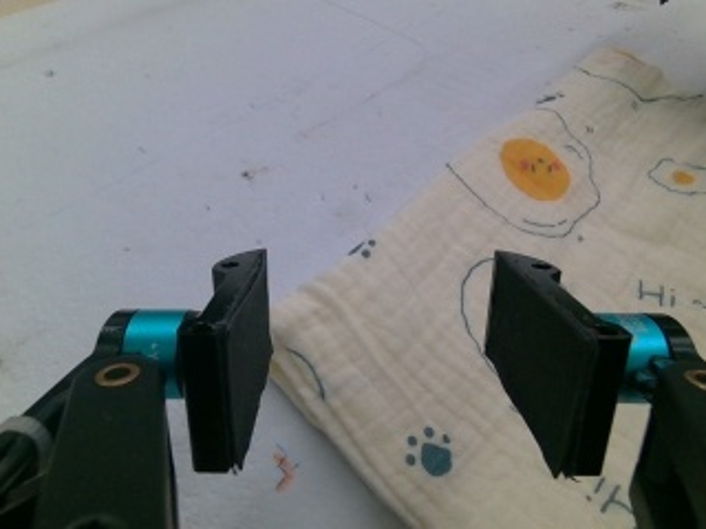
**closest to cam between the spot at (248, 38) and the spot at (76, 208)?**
The spot at (76, 208).

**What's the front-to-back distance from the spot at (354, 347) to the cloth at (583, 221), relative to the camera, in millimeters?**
47 millimetres.

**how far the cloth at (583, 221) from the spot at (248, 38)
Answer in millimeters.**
238 millimetres.

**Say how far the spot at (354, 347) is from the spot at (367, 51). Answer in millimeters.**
218 millimetres.

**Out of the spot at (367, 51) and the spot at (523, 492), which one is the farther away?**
The spot at (367, 51).

